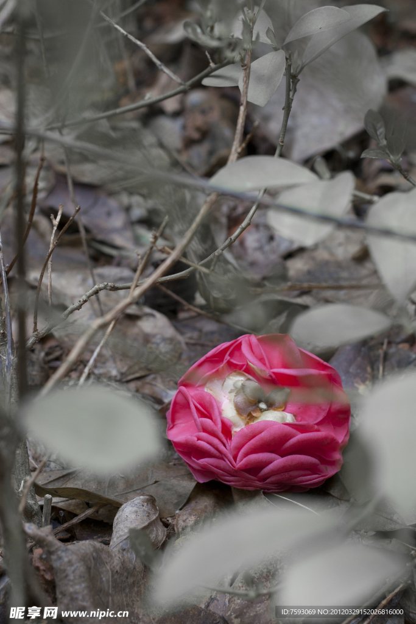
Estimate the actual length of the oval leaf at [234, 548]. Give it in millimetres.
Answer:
About 56 millimetres.
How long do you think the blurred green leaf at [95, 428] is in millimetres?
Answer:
About 43 millimetres.
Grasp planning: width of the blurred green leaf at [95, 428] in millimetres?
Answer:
About 24 millimetres.
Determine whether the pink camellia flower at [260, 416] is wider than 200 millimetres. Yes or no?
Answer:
No.
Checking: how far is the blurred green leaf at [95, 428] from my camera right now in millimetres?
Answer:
About 189 millimetres.
